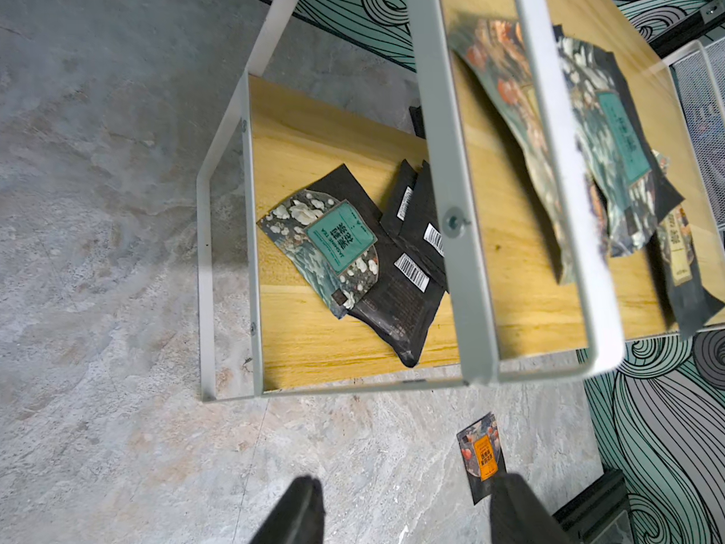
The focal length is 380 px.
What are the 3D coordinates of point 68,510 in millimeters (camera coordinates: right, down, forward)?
(-206, 159, 300)

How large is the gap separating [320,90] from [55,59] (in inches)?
10.53

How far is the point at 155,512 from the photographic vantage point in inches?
12.75

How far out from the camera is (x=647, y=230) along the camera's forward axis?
0.162m

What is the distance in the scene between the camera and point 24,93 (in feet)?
1.144

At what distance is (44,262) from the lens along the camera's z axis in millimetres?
328

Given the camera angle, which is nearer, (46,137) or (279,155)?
(279,155)

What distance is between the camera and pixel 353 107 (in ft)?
1.811

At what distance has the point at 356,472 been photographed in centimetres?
41.7

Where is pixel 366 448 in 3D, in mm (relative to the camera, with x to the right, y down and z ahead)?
(7, 184, 430)

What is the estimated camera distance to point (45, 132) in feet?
1.147

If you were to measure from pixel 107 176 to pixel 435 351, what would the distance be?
317mm

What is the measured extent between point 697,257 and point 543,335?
0.187 metres

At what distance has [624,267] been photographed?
14.5cm

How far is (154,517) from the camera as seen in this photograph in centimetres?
32.3

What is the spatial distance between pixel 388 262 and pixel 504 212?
19.1 centimetres

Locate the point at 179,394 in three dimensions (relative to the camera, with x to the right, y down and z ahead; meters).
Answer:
(-0.154, 0.098, 0.353)

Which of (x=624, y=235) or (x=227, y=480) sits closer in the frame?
(x=624, y=235)

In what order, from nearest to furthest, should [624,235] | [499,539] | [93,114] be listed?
1. [499,539]
2. [624,235]
3. [93,114]

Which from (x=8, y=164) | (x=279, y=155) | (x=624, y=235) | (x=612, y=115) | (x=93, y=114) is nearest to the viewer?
(x=624, y=235)

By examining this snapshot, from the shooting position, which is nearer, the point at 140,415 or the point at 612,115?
the point at 612,115

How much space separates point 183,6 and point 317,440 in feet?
1.502
